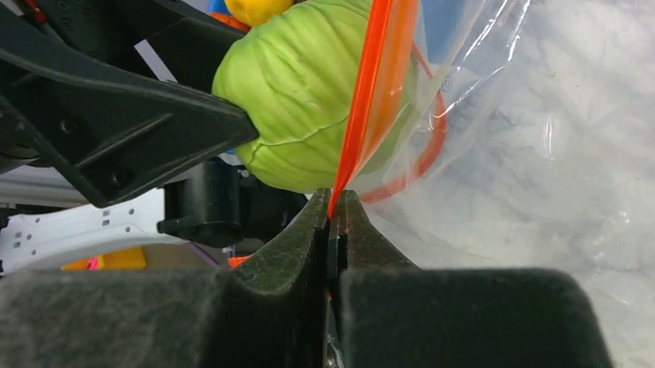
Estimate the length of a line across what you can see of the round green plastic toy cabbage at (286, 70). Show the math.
True span ≈ 7.8 cm
Opposite edges: (263, 182), (300, 3)
Span in pixels = √((300 − 263)² + (182 − 3)²) = 183 px
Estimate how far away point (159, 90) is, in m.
0.162
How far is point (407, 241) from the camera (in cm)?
40.0
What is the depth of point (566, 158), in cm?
32.4
